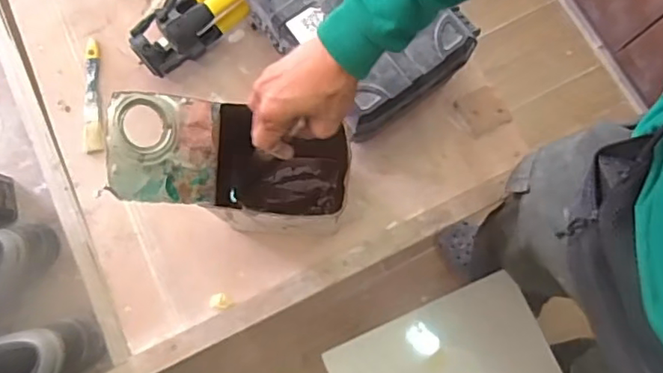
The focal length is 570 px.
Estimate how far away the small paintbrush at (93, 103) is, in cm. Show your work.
Opposite edges: (92, 38), (94, 155)
True size parallel to the image plane ≈ 17.3 cm
Size in pixels = sqrt((94 - 92)^2 + (155 - 38)^2) = 117 px
Distance = focal length * true size / size in pixels = 570 * 17.3 / 117 = 84.3 cm
